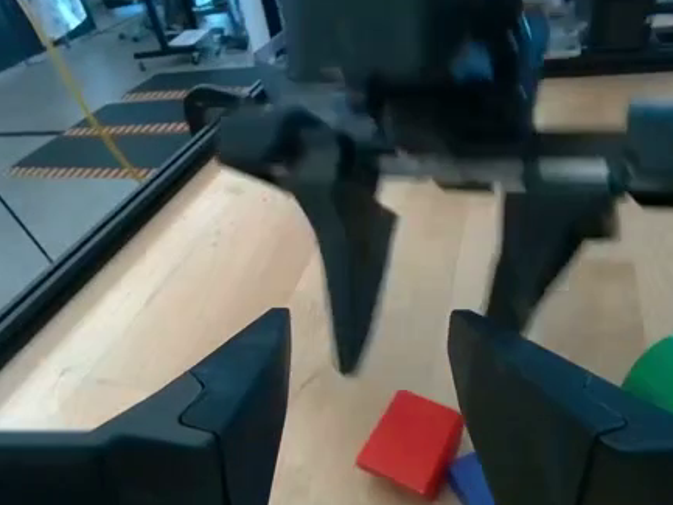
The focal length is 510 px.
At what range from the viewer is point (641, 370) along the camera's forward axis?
8.35 inches

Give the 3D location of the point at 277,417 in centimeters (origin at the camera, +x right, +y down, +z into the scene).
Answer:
(-1.1, 3.0, 9.1)

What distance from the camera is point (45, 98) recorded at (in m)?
4.040

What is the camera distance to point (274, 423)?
88mm

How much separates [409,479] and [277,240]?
0.209 meters

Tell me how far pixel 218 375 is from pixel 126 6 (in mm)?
5943

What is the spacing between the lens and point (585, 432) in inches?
2.41

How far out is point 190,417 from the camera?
0.062 metres

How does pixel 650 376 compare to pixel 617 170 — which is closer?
pixel 617 170

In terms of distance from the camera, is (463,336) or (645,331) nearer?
(463,336)

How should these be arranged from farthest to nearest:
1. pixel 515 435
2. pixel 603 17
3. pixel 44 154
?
1. pixel 44 154
2. pixel 603 17
3. pixel 515 435

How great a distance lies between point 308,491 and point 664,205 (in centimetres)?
17.2

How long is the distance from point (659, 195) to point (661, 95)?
0.343 m

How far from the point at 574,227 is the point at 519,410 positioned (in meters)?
0.093

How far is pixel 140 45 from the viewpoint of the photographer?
4652mm

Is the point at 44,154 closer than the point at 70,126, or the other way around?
the point at 44,154

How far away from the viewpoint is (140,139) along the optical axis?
9.633 feet

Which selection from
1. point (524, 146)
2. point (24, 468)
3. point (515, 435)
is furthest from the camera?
point (524, 146)

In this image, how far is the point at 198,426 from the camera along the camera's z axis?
6.0 centimetres

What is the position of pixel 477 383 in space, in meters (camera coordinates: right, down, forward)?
(0.025, 0.023, 0.091)

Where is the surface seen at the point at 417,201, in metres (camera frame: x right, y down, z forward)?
(0.059, -0.037, 0.369)

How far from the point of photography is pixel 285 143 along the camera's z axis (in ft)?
0.640

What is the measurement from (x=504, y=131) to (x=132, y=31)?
554.0 centimetres
